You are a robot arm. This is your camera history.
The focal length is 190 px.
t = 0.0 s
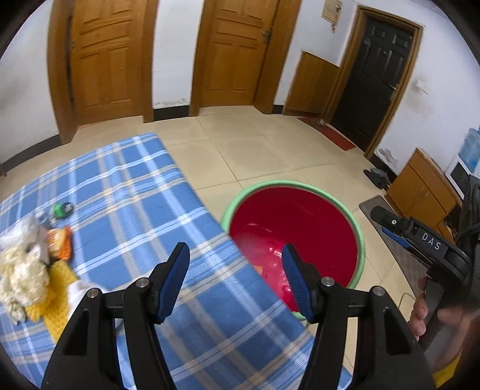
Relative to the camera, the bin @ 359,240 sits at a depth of 10.2 inches.
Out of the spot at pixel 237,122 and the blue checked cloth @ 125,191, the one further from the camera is the spot at pixel 237,122.
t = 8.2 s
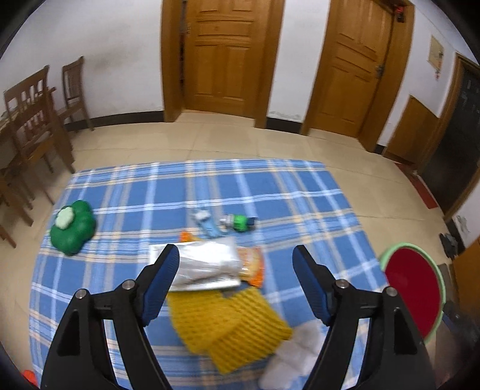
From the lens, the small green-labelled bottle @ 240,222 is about 9.1 inches away.
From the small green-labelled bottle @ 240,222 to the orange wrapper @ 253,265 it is 2.3 inches.
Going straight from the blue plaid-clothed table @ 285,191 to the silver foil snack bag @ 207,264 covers 8.0 inches.
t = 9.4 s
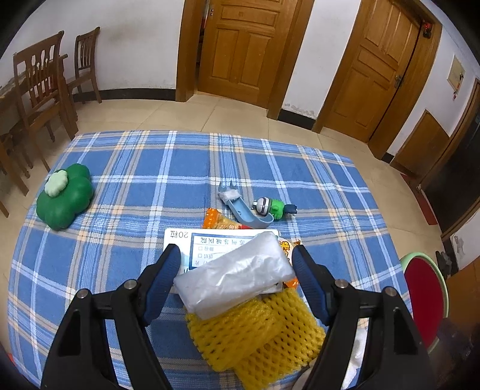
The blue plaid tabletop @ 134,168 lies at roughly 8.5 inches from the camera.
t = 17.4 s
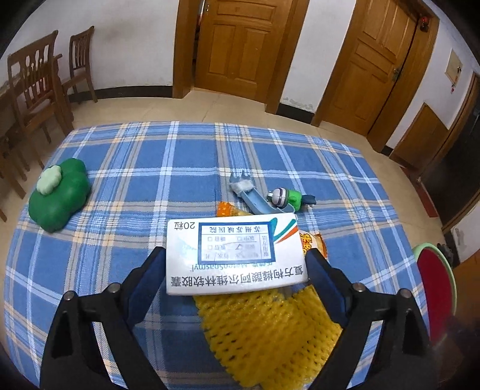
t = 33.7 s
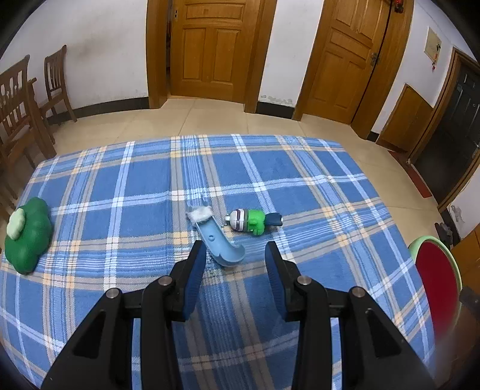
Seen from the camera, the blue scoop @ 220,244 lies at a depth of 5.7 inches.
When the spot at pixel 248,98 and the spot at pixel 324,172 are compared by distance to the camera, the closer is the spot at pixel 324,172.
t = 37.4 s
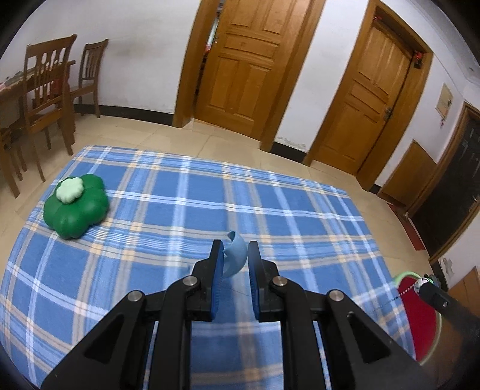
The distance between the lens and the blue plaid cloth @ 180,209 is 8.6 inches.
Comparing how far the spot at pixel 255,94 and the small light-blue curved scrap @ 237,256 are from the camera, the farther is the spot at pixel 255,94.
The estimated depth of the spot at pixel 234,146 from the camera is 64.1 inches.
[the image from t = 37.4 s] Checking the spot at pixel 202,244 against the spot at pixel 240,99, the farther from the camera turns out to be the spot at pixel 240,99.
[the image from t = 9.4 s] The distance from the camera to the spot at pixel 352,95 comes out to 55.4 inches.
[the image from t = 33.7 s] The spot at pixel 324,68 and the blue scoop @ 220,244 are 76.8 inches apart.
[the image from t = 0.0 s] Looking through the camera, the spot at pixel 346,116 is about 82.4 inches away.
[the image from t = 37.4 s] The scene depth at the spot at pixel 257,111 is 66.6 inches.
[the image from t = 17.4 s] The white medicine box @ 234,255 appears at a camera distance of 4.3 inches.
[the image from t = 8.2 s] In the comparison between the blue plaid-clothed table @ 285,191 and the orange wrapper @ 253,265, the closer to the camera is the orange wrapper.
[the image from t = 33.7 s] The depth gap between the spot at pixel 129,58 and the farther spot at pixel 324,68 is 11.8 inches.
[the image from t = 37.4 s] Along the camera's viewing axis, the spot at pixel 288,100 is 54.4 inches out.
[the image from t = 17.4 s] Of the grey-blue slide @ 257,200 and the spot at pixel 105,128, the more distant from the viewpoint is the spot at pixel 105,128.
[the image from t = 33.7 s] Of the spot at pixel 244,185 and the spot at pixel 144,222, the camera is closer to the spot at pixel 144,222.
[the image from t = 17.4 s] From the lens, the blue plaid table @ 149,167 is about 7.6 inches away.
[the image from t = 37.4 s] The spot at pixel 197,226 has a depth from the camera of 8.2 inches.
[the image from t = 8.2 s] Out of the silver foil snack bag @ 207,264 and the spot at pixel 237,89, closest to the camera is the silver foil snack bag @ 207,264.
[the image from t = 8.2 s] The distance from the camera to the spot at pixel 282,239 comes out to 9.5 inches.
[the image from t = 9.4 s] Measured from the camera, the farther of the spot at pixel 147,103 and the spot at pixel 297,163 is the spot at pixel 147,103.
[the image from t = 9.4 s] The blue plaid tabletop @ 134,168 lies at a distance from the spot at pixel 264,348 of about 9.8 inches.
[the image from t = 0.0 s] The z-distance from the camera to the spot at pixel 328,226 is 13.5 inches.
